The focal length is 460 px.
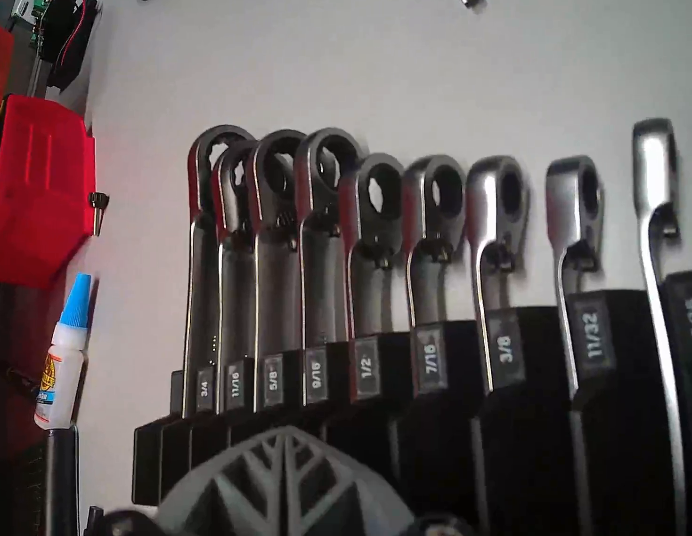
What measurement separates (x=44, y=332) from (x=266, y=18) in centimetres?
30.3

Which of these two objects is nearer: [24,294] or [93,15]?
[24,294]

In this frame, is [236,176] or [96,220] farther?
[96,220]

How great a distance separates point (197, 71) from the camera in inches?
10.96

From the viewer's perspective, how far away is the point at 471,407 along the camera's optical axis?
0.339 feet

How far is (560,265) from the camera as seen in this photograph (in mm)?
112

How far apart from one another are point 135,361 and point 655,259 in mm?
242

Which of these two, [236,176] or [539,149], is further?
[236,176]

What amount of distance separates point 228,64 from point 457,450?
0.238 metres

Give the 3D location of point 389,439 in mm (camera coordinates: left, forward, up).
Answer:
(-11, 108, -41)

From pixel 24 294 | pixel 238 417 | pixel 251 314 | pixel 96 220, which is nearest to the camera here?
pixel 238 417

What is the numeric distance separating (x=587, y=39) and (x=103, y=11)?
20.34 inches

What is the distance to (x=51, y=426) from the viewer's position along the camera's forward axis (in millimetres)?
263

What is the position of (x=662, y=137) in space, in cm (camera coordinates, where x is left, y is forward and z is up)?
(-7.1, 10.1, 3.0)

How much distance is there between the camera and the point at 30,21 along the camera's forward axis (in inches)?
19.74

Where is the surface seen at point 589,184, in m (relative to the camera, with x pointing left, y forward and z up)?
(-0.060, 0.115, 0.021)

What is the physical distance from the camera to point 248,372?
13.5 centimetres

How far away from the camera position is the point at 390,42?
182mm

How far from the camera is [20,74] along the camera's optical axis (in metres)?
0.579

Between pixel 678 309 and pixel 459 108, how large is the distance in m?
0.096

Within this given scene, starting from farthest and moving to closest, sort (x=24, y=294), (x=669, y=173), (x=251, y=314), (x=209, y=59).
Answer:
(x=24, y=294) > (x=209, y=59) > (x=251, y=314) > (x=669, y=173)

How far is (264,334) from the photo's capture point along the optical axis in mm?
146
